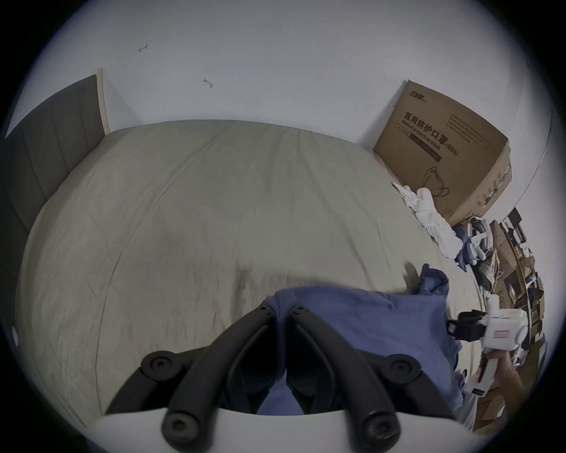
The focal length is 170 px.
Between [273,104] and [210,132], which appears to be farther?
[273,104]

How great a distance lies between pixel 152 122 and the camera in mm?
548

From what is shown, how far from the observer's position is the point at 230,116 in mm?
639

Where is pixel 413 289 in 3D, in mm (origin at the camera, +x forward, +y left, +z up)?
(275, -281, -135)

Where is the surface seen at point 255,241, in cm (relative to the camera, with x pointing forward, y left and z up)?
(27.8, 4.6, -2.3)

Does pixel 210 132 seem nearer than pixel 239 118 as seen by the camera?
Yes

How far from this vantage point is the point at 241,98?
0.579m

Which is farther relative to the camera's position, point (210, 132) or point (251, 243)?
point (210, 132)

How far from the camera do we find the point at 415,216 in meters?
0.470

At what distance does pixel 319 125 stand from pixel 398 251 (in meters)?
0.695

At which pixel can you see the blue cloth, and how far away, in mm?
[352, 319], 200 mm

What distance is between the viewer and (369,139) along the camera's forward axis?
0.800 meters

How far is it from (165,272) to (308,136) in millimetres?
732

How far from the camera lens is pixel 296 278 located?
9.87 inches

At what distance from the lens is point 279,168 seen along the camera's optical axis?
44.0 cm

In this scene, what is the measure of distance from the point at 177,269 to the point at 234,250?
0.096 meters

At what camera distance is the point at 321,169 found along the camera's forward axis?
49.0 centimetres

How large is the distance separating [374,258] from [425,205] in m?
0.411
